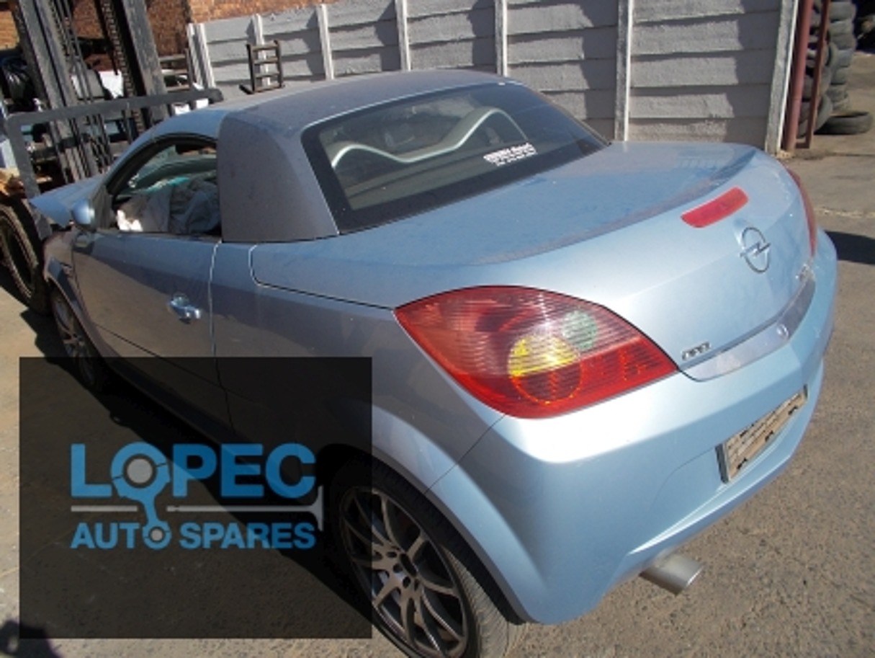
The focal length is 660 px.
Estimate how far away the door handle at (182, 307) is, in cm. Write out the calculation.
Edges: (172, 296), (198, 319)
Actual size ≈ 10.9 cm
Size in the image = sqrt((198 - 172)^2 + (319 - 296)^2) = 35 px
Depth = focal length * actual size / size in the image = 660 * 10.9 / 35 = 205.5 cm
